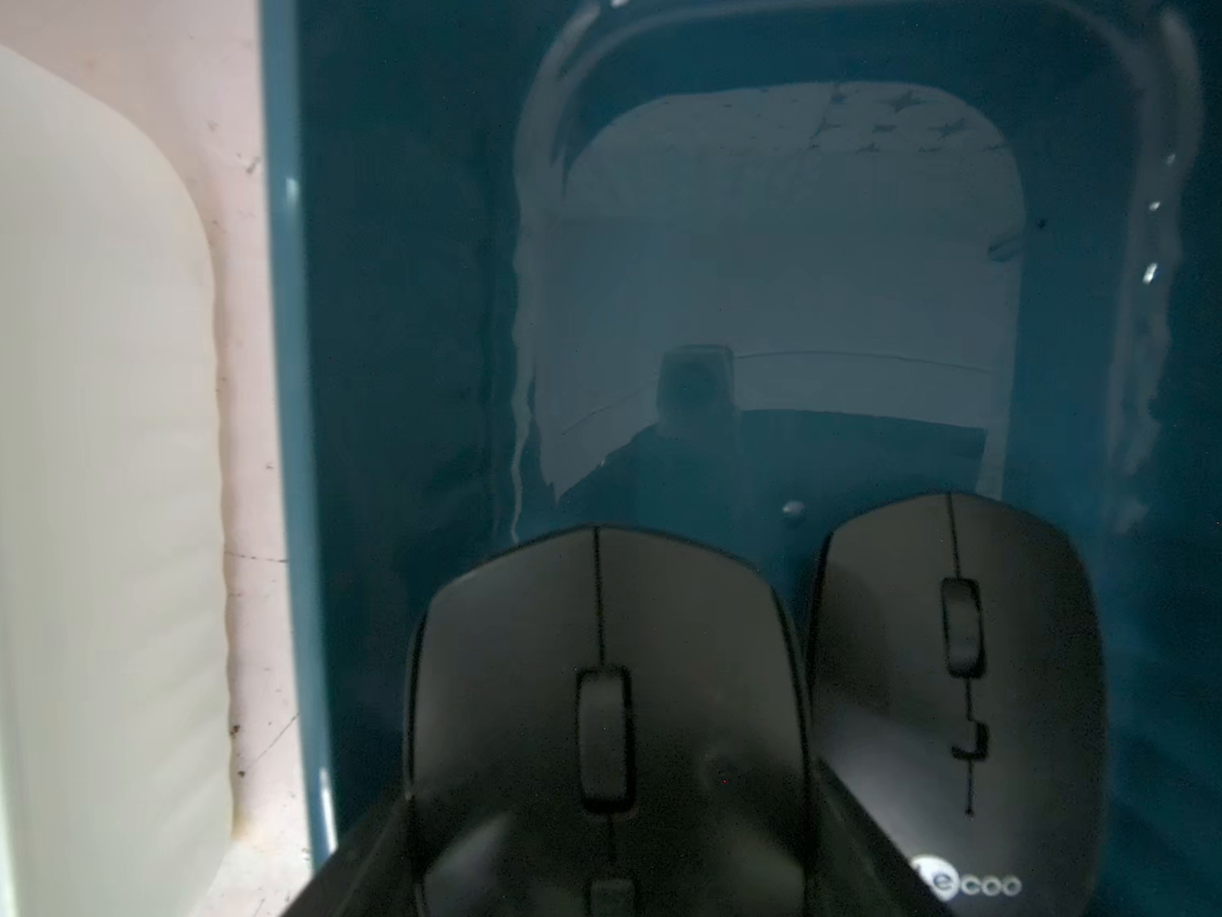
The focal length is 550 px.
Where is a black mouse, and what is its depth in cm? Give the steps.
Position in the image: (610, 843)
Opposite edges: (406, 750), (806, 750)
Span in pixels = 806 - 406 = 400 px
Real span ≈ 5.3 cm
Distance from the camera = focal length × real span / span in pixels = 550 × 5.3 / 400 = 7.3 cm
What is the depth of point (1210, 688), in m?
0.099
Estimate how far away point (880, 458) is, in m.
0.125
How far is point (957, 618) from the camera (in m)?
0.106
